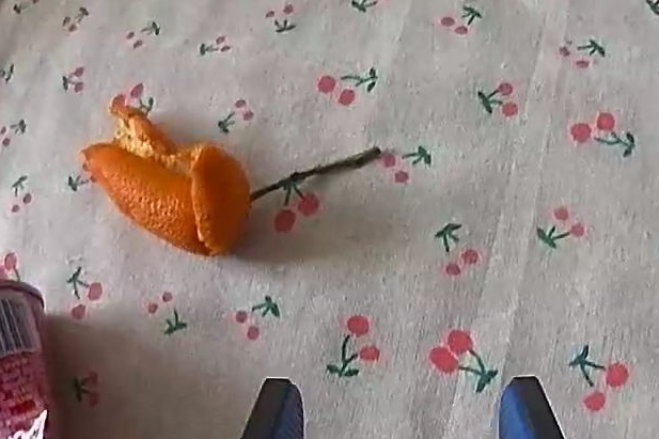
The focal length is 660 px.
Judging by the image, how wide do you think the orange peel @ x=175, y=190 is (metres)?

approximately 0.028 metres

